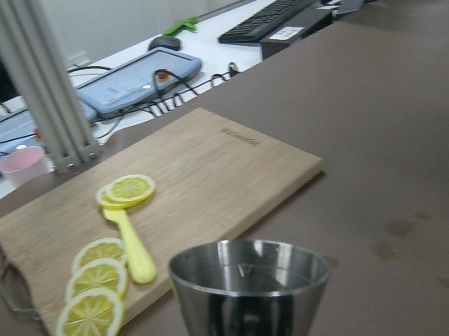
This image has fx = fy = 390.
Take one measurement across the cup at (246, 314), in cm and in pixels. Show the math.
Physical size: about 3.7 cm
Edge pixels: (183, 314), (315, 314)
Size in the image = 315 - 183 = 132 px
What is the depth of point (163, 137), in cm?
55.4
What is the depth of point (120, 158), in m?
0.534
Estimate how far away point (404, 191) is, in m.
0.412
